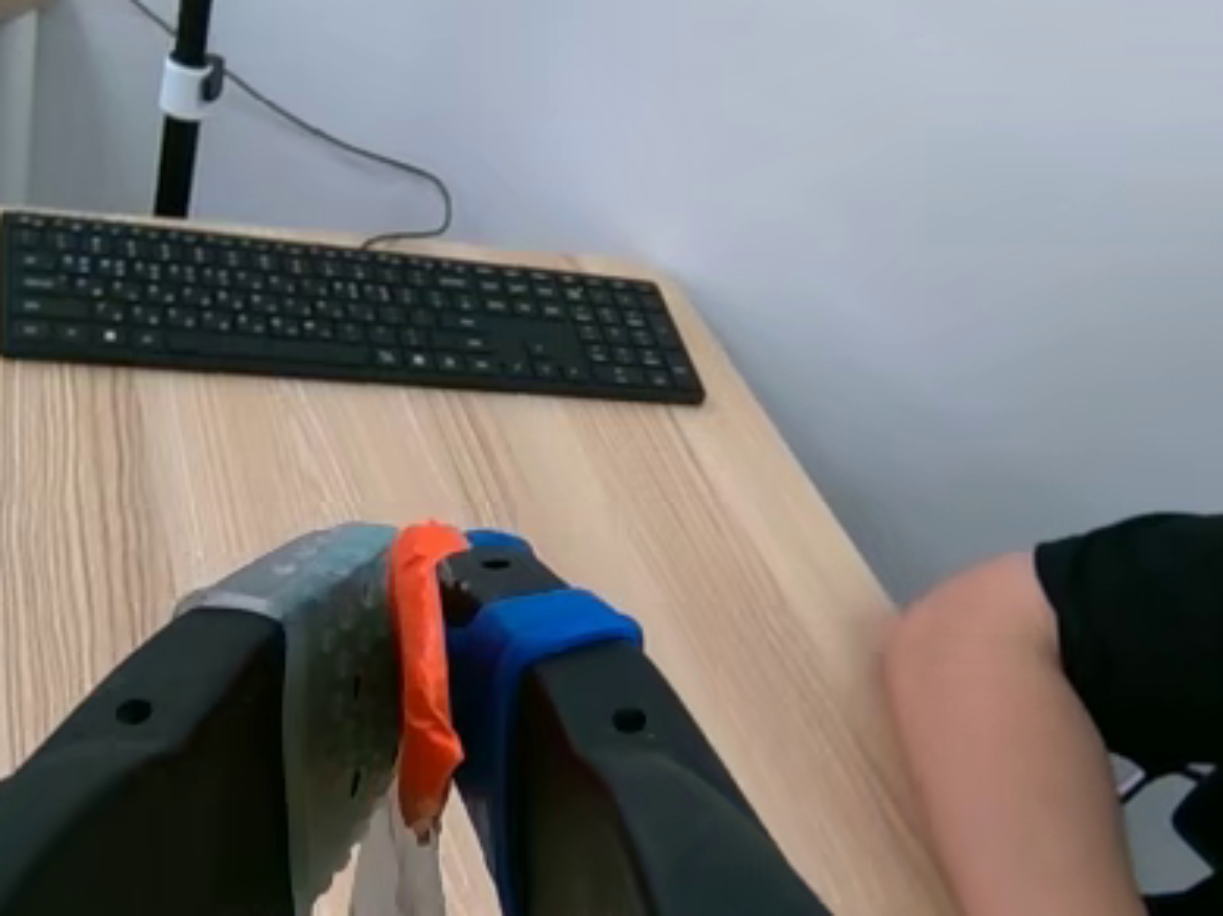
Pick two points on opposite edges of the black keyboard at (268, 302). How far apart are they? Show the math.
Real size ≈ 41.1 cm
Endpoints: (0, 284), (676, 331)
Apparent size = sqrt((676 - 0)^2 + (331 - 284)^2) = 678 px
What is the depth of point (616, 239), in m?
0.889
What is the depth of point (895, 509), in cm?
89.9
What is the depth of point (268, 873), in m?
0.105
